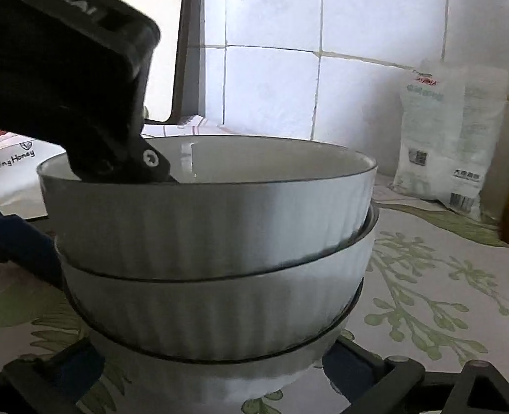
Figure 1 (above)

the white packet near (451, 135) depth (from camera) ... 33.1 centimetres
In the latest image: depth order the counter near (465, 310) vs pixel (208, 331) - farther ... The counter near (465, 310)
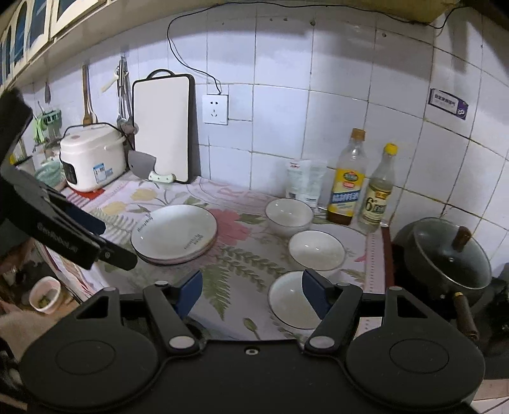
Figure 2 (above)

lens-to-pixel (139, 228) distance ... 52.6 centimetres
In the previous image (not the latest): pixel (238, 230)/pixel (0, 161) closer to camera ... Pixel (238, 230)
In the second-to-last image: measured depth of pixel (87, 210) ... 7.6 centimetres
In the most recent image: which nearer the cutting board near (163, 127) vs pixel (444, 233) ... Pixel (444, 233)
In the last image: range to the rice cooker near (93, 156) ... 67.5 centimetres
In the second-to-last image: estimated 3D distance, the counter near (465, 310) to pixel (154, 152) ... 22.1 centimetres
